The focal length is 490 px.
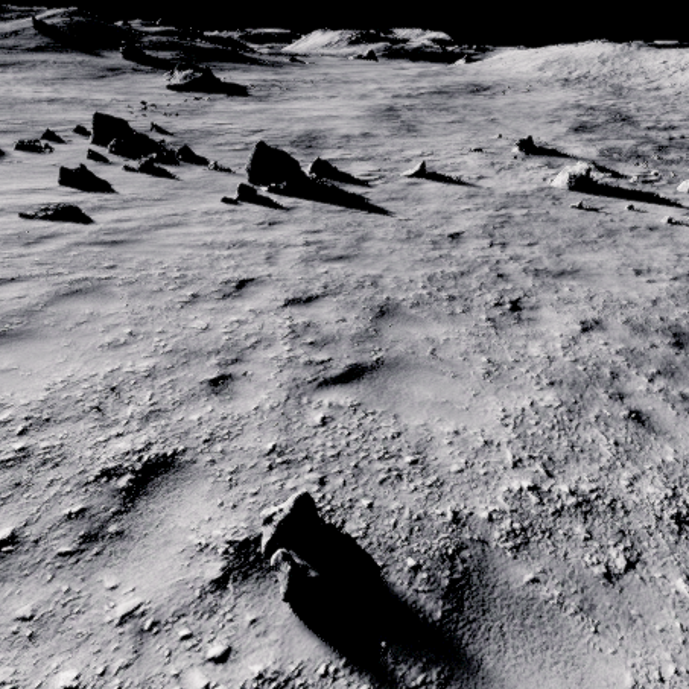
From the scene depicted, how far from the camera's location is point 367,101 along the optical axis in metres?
43.1

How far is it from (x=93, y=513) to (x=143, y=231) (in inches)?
293

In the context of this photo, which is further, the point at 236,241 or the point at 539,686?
the point at 236,241

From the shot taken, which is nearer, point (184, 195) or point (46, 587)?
point (46, 587)

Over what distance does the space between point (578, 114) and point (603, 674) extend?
4418 cm

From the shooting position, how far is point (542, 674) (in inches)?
104

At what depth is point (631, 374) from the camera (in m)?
5.86

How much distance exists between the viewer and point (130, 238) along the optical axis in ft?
29.0

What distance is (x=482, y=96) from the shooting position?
49742 mm

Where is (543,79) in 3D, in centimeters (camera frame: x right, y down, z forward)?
(2769, -3709, 6572)

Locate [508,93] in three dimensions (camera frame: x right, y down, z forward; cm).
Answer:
(1856, -2861, 5343)

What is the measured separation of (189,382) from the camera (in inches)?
181

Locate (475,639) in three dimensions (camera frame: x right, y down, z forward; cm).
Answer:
(68, 152, 274)

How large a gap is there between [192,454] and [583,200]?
15.9 m

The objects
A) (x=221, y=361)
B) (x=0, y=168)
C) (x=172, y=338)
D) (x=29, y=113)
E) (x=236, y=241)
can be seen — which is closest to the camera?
(x=221, y=361)

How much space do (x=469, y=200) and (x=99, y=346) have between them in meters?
12.6

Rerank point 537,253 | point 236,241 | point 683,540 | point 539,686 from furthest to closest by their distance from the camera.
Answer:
point 537,253
point 236,241
point 683,540
point 539,686

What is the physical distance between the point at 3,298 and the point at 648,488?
7.14 metres

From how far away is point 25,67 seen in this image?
57612 millimetres

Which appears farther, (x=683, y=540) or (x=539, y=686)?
(x=683, y=540)

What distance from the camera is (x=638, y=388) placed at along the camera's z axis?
561cm

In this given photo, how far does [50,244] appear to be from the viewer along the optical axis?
320 inches

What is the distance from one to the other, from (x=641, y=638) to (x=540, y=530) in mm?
753
